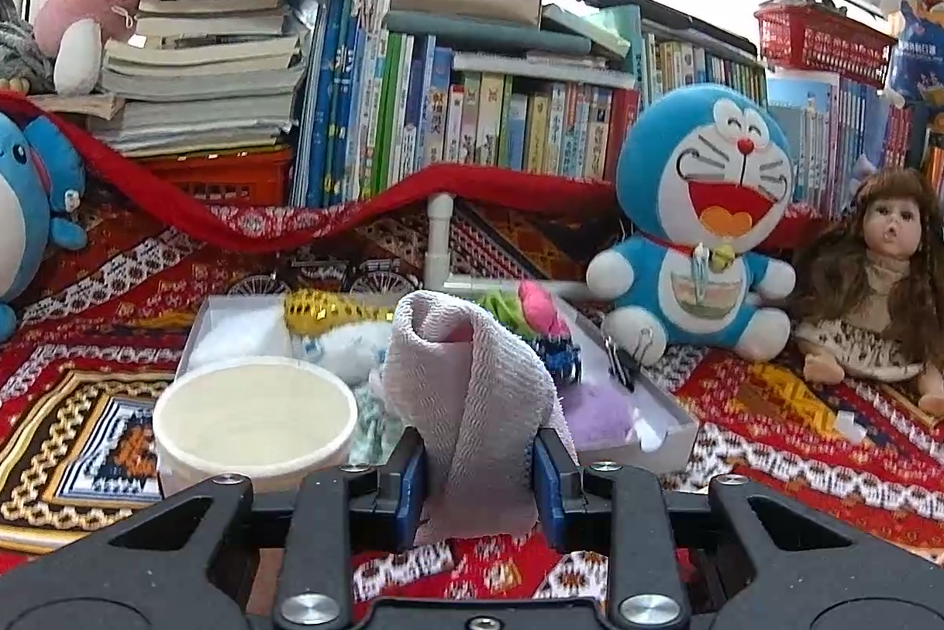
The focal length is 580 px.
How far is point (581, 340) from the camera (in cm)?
45.9
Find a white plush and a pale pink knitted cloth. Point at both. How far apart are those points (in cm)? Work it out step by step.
White plush: at (345, 348), depth ≈ 33.4 cm
Pale pink knitted cloth: at (469, 403), depth ≈ 13.0 cm
Gap in the image plane ≈ 7.8 cm
Depth gap = 33.4 - 13.0 = 20.4 cm
Straight-line distance = √(gap in the image plane² + depth gap²) = √(7.8² + 20.4²) = 21.8 cm
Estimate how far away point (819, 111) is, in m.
0.648
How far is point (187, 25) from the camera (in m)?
0.455
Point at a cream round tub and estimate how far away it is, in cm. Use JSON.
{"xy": [256, 418], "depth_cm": 21.8}
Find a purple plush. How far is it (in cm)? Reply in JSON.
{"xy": [601, 414], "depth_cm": 32.9}
